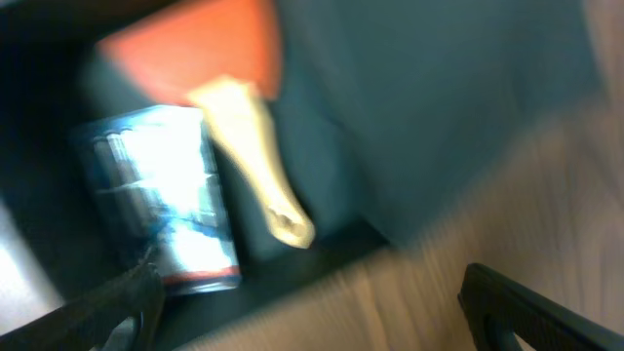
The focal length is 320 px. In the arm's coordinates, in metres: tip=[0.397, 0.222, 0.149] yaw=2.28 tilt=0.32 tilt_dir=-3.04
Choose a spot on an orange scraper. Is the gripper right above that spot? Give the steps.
Orange scraper: at (198, 54)
Going straight down, the gripper lands at: (273, 189)
Error right in the picture ≈ -0.048 m
Error up in the picture ≈ 0.094 m
Picture right, in the arm's axes = (cos(yaw), sin(yaw)) = (cos(2.28), sin(2.28)) = (-0.651, 0.759)
Picture up, in the arm's axes = (-sin(yaw), cos(yaw)) = (-0.759, -0.651)
Move = error right * picture right + error up * picture up = -0.048 * (-0.651, 0.759) + 0.094 * (-0.759, -0.651) = (-0.040, -0.098) m
Goal = tip + move = (0.397, 0.222) + (-0.040, -0.098) = (0.357, 0.124) m
Distance to move = sqrt((-0.040)^2 + (-0.098)^2) = 0.106 m
Lined up (within 0.02 m)? 0.106 >= 0.02, so no
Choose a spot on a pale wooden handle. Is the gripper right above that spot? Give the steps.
Pale wooden handle: at (239, 122)
Going straight down, the gripper lands at: (273, 189)
Error right in the picture ≈ -0.023 m
Error up in the picture ≈ 0.050 m
Picture right, in the arm's axes = (cos(yaw), sin(yaw)) = (cos(2.28), sin(2.28)) = (-0.651, 0.759)
Picture up, in the arm's axes = (-sin(yaw), cos(yaw)) = (-0.759, -0.651)
Move = error right * picture right + error up * picture up = -0.023 * (-0.651, 0.759) + 0.050 * (-0.759, -0.651) = (-0.023, -0.050) m
Goal = tip + move = (0.397, 0.222) + (-0.023, -0.050) = (0.374, 0.172) m
Distance to move = sqrt((-0.023)^2 + (-0.050)^2) = 0.055 m
Lined up (within 0.02 m)? 0.055 >= 0.02, so no
